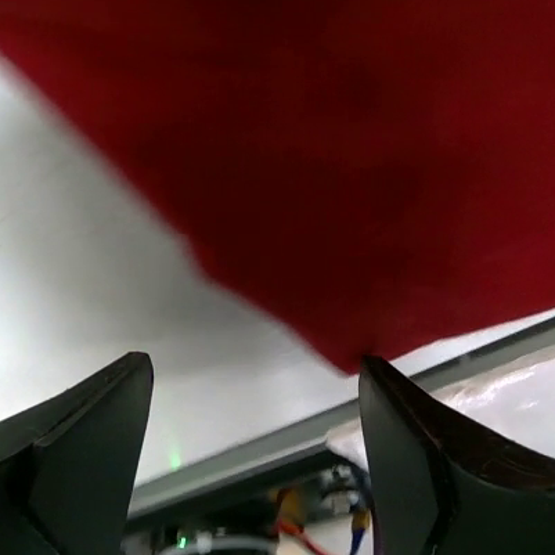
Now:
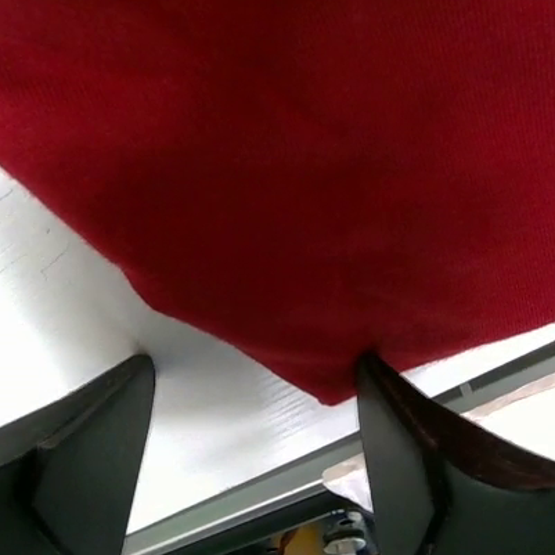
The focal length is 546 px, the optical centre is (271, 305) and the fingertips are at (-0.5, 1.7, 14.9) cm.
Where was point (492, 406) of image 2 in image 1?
[490, 374]
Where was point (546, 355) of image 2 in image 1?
[541, 329]
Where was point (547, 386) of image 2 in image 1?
[542, 359]
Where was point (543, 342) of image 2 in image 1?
[539, 320]
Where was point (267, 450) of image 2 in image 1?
[273, 408]
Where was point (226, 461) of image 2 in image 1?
[231, 418]
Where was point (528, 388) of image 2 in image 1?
[524, 359]
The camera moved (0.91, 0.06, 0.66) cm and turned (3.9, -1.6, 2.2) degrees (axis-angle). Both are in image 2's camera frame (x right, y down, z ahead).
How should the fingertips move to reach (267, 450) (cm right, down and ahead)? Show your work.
Same point in image 1: (273, 408)
Lens distortion: small
Without the rotation = (273, 408) rotated by (-3.9, 1.6, -2.2) degrees = (293, 447)
Disparity in x = 293 − 267 = 26 px
Pixels from centre = 293 − 271 = 22 px
Depth = (focal length × move right − pixels from centre × move ahead) ÷ disparity = (546 × 0.91 − 22 × 0.66) ÷ 26 = (496.86 − 14.52) ÷ 26 = 482.34 ÷ 26 = 18.6 cm
Right of the camera = (x − centre x) × depth ÷ focal length = (267 − 271) × 18.6 ÷ 546 = -0.1 cm
Down from the camera = (y − centre y) × depth ÷ focal length = (450 − 305) × 18.6 ÷ 546 = 4.9 cm
From the fingertips = (right, down, depth) − fingertips = (-0.1, 4.9, 18.6) − (-0.5, 1.7, 14.9) = (0.4, 3.2, 3.7) cm
Between the fingers? no
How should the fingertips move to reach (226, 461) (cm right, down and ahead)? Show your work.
Same point in image 1: (231, 418)
Lens distortion: small
Without the rotation = (231, 418) rotated by (-3.9, 1.6, -2.2) degrees = (251, 458)
Disparity in x = 251 − 226 = 25 px
Pixels from centre = 251 − 271 = -20 px
Depth = (focal length × move right − pixels from centre × move ahead) ÷ disparity = (546 × 0.91 − (-20) × 0.66) ÷ 25 = (496.86 − (-13.2)) ÷ 25 = 510.06 ÷ 25 = 20.4 cm
Right of the camera = (x − centre x) × depth ÷ focal length = (226 − 271) × 20.4 ÷ 546 = -1.7 cm
Down from the camera = (y − centre y) × depth ÷ focal length = (461 − 305) × 20.4 ÷ 546 = 5.8 cm
From the fingertips = (right, down, depth) − fingertips = (-1.7, 5.8, 20.4) − (-0.5, 1.7, 14.9) = (-1.2, 4.1, 5.5) cm
Between the fingers? no
